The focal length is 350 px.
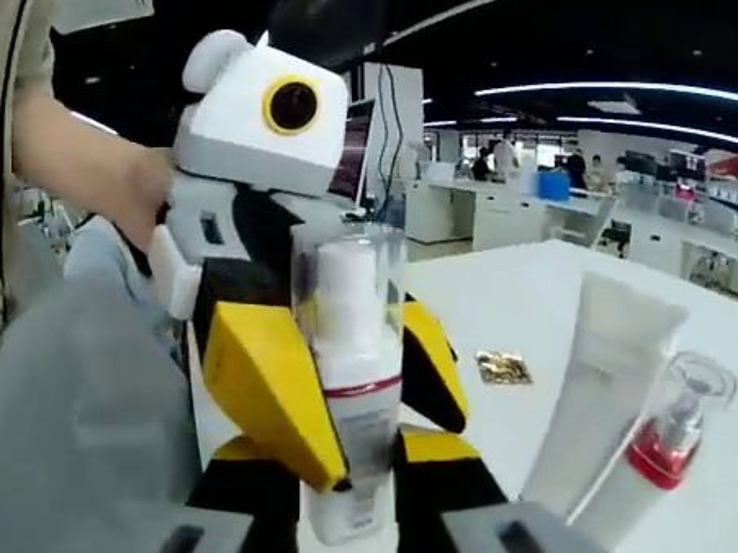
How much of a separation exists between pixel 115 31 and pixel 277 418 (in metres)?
4.13

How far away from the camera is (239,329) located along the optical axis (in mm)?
75

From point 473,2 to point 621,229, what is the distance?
2.52 metres

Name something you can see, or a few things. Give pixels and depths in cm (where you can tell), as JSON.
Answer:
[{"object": "white bottle", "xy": [349, 377], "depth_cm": 8.2}, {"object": "red-collared pump bottle", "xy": [663, 442]}, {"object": "white tube", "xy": [594, 385], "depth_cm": 13.9}, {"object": "small gold packet", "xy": [503, 367], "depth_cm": 39.2}]

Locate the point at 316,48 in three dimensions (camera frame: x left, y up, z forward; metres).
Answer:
(0.105, 0.490, 0.613)

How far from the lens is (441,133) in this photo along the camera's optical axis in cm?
543.0

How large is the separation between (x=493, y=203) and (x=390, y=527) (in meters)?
3.03

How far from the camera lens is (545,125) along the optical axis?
16.660 ft

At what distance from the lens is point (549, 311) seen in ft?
1.80

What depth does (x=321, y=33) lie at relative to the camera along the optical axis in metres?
0.59

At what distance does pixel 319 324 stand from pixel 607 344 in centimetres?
13.9

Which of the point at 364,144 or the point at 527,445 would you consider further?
the point at 364,144

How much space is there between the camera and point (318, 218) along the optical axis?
0.16 m

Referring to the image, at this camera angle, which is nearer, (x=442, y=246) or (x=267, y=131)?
(x=267, y=131)

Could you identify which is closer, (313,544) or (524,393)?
(313,544)

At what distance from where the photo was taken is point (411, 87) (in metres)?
4.56

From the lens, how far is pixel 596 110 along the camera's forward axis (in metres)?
4.46

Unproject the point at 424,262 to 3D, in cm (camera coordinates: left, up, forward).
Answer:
(-13.5, 3.4, 82.5)
